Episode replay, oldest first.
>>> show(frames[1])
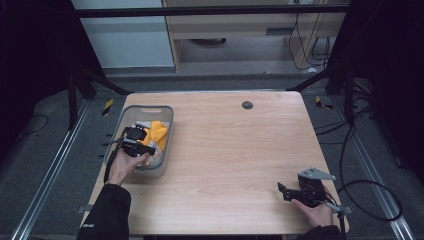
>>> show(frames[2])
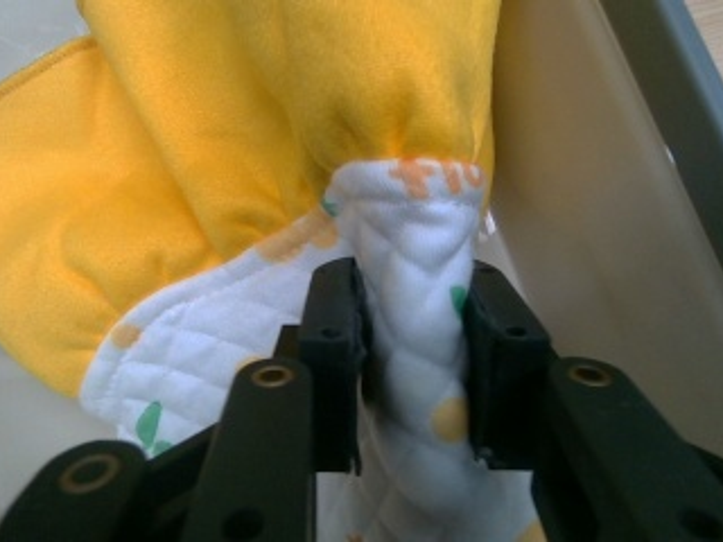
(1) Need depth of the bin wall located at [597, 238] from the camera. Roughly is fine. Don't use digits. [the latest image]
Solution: Five inches.
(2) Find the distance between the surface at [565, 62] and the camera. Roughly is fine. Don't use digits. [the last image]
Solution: Four inches.
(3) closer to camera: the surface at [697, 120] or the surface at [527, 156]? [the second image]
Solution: The surface at [697, 120].
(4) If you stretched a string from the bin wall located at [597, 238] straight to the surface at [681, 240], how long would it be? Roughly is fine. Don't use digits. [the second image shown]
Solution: One inch.
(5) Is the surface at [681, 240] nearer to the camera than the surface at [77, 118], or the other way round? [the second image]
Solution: The surface at [681, 240].
